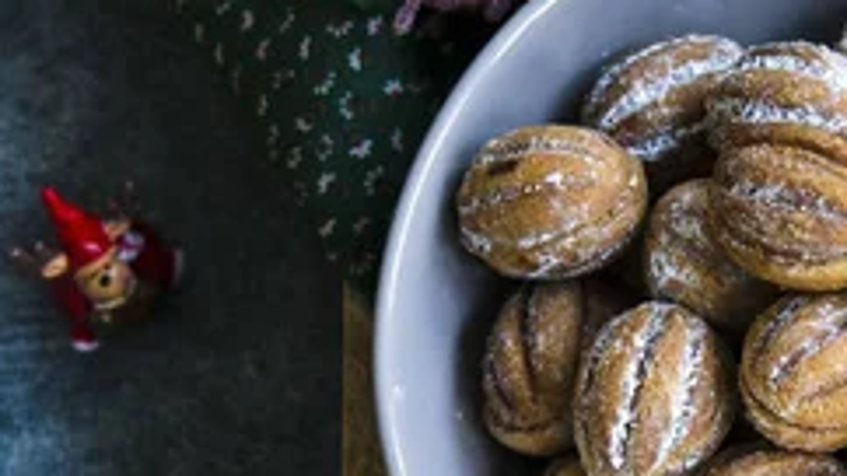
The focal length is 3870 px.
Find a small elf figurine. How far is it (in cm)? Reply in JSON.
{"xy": [106, 267], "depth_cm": 88.7}
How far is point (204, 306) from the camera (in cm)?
92.2
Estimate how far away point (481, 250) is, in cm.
81.2
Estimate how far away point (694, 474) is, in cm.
80.1
